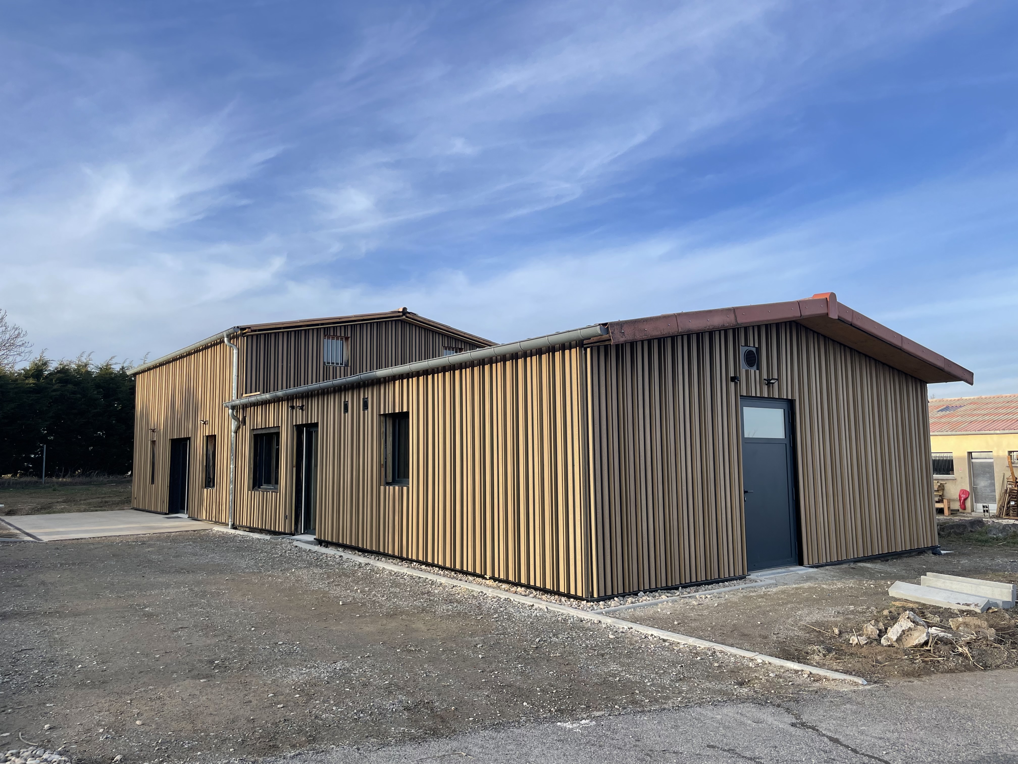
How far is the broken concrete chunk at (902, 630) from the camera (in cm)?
547.3
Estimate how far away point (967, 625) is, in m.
5.805
